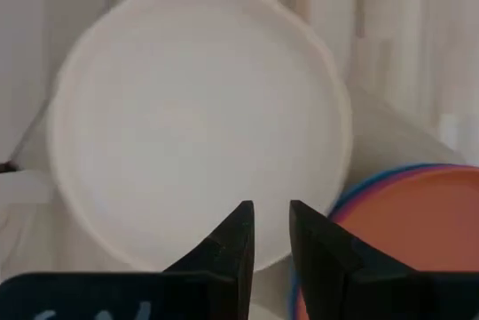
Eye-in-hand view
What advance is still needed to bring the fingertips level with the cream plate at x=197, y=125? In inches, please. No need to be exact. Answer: 5 inches.
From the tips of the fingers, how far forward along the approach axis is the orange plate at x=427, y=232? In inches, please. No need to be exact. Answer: 3 inches.
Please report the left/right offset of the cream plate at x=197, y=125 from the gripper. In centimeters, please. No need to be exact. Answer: 5 centimeters to the left.
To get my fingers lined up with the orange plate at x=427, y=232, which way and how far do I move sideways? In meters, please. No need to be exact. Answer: 0.12 meters to the right.
